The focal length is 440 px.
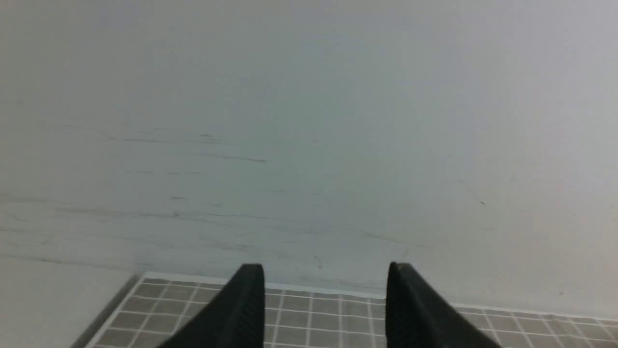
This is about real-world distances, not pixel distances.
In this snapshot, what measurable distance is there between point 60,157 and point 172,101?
180 millimetres

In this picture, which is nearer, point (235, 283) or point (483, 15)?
point (235, 283)

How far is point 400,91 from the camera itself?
533 mm

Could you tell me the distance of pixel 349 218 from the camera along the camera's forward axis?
1.994 ft

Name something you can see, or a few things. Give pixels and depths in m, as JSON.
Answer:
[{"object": "wall", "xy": [309, 120], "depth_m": 0.551}]

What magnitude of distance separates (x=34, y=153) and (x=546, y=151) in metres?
0.672

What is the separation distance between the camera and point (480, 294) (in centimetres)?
65.4

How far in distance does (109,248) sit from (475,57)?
563 mm

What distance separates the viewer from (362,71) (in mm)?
523

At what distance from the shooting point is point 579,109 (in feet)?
1.763

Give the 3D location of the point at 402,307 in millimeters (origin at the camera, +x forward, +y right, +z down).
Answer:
(99, 20, 29)

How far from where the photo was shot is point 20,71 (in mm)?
540

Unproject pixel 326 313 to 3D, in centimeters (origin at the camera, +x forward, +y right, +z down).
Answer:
(60.3, 1.9, 18.6)

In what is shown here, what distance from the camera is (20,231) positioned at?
64.0cm

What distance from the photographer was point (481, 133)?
1.817 feet

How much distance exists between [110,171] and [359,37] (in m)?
0.372

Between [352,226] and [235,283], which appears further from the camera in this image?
[352,226]
